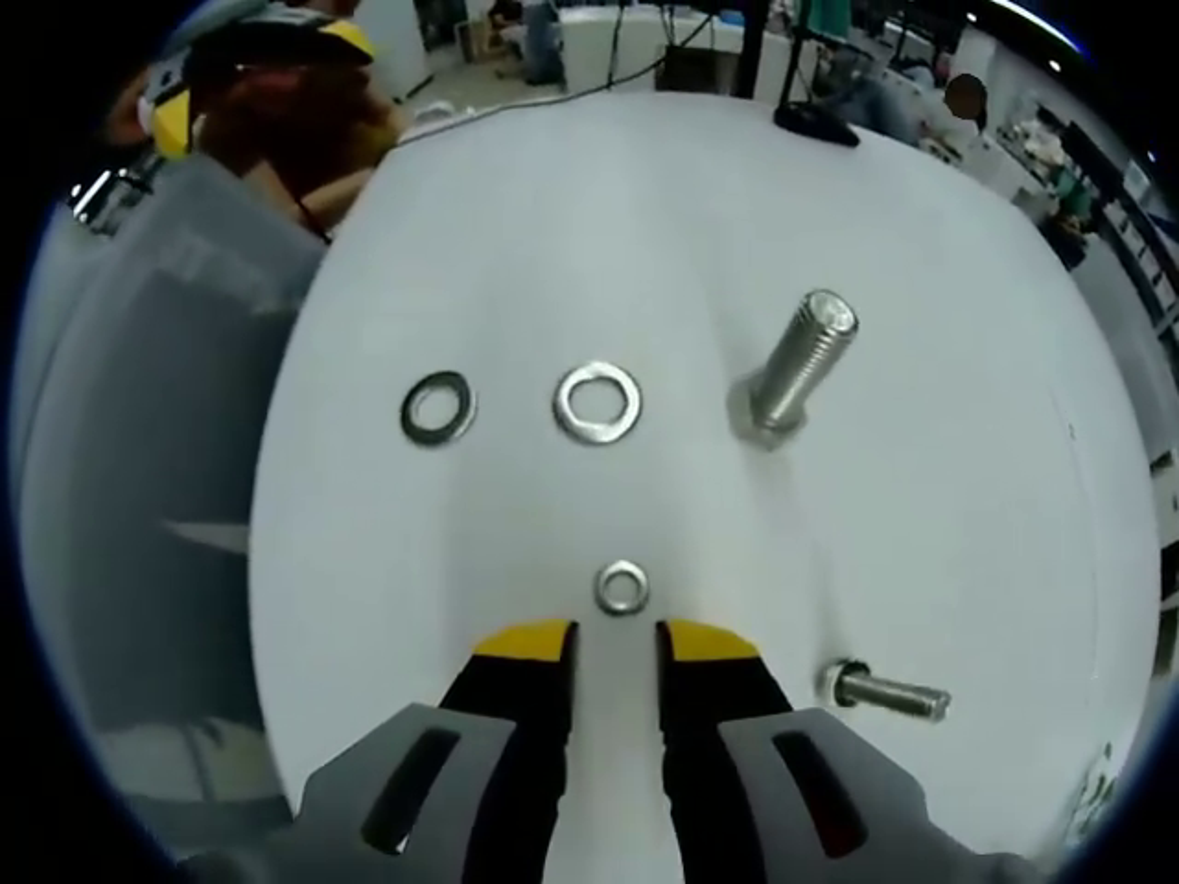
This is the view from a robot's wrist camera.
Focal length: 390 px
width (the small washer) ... 2 centimetres
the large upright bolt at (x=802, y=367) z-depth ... 10 centimetres
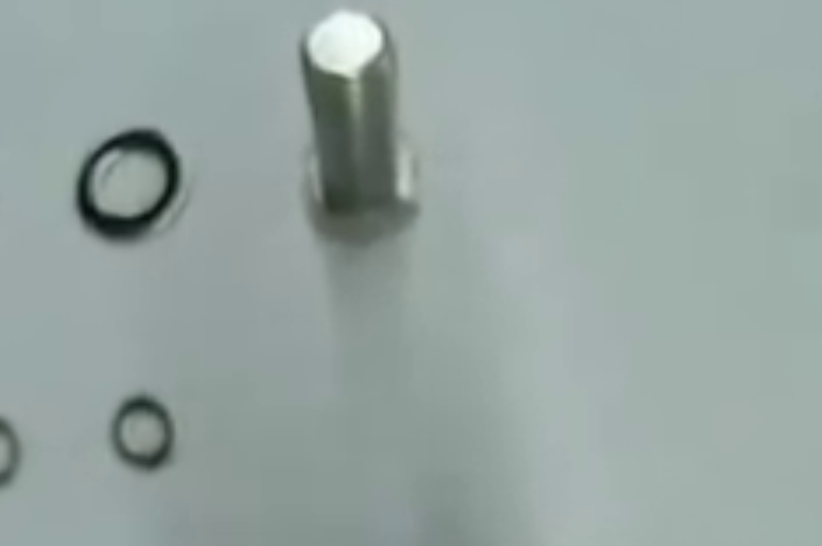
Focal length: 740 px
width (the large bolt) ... 2 centimetres
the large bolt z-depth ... 15 centimetres
